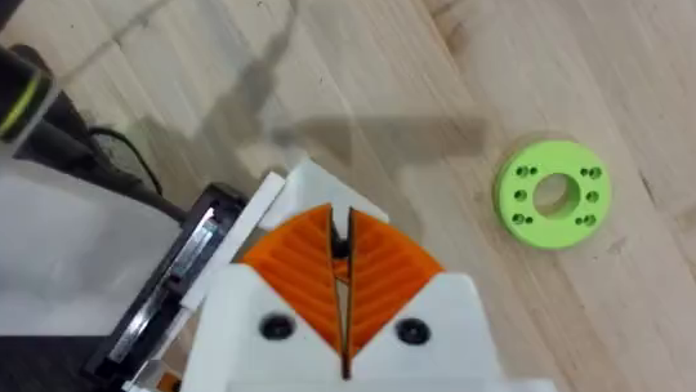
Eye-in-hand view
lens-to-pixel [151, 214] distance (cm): 20
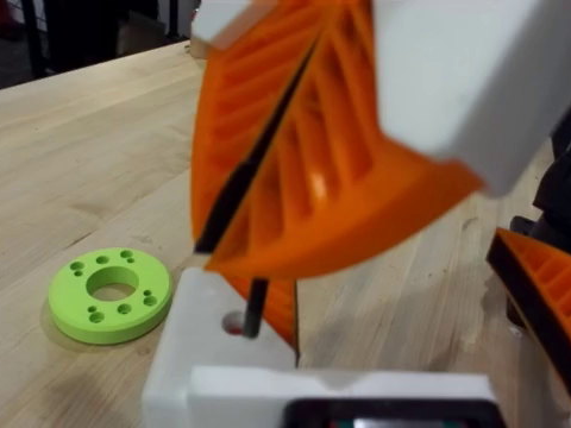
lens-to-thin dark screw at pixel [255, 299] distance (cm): 11
